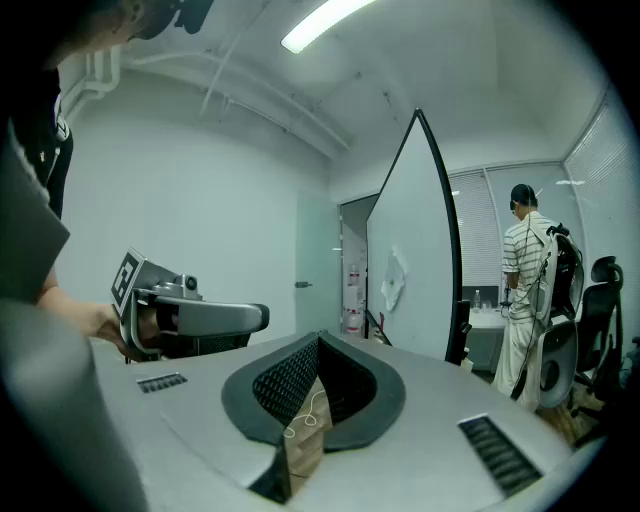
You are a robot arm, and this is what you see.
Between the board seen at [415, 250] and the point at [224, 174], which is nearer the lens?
board seen at [415, 250]

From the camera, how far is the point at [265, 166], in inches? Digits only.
67.5

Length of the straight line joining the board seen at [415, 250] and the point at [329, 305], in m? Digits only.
1.950

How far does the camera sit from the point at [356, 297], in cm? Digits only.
265.7

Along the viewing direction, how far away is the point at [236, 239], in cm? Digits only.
143.5

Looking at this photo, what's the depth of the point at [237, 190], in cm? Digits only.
146.0

